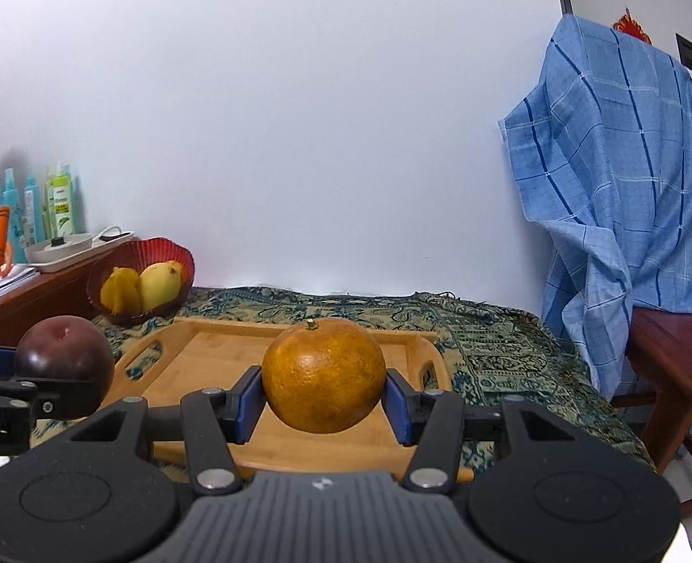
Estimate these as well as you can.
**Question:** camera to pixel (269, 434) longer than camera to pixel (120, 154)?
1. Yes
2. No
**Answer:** 2. No

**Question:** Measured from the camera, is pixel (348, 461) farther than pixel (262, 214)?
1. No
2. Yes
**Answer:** 1. No

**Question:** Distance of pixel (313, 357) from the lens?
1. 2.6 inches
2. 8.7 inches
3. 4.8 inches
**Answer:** 3. 4.8 inches

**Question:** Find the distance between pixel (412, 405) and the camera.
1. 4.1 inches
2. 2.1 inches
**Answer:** 1. 4.1 inches

